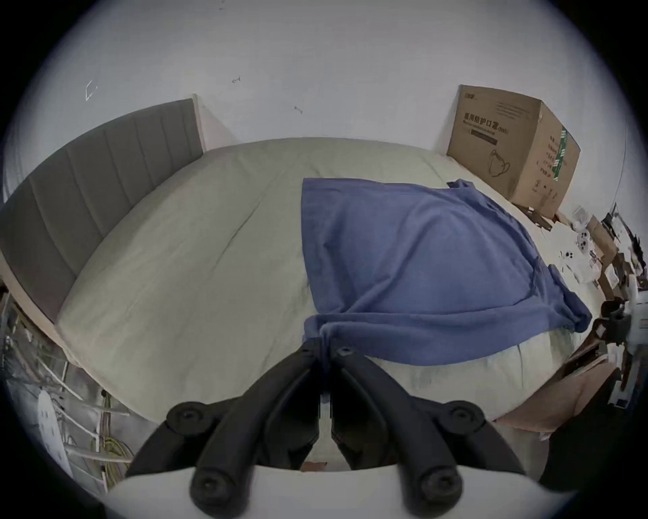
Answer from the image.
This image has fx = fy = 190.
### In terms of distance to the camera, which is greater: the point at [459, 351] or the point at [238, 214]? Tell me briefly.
The point at [238, 214].

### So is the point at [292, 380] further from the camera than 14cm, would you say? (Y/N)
N.

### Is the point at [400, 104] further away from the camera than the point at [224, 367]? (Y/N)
Y.

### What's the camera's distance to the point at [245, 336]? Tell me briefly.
Looks like 18.9cm.

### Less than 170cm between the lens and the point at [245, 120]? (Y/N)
Y.

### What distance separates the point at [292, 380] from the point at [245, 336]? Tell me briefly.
About 14.5cm apart.

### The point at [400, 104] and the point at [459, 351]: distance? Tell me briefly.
I'd say 117.3cm.

